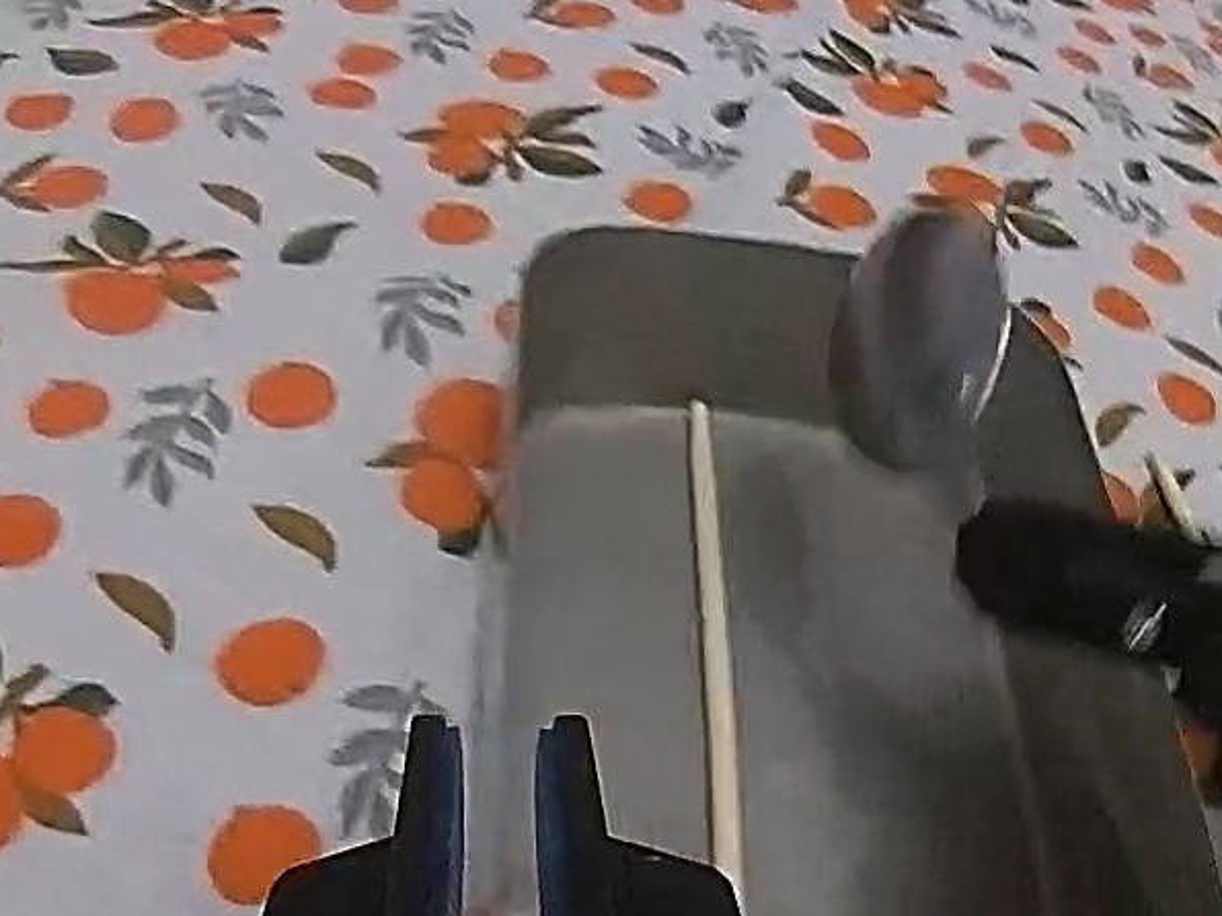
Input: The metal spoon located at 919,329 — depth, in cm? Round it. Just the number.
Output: 20
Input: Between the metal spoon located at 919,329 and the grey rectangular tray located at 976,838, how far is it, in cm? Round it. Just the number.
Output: 11
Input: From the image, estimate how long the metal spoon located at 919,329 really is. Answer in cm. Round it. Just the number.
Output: 4
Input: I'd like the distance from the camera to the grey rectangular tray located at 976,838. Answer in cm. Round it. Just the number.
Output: 24
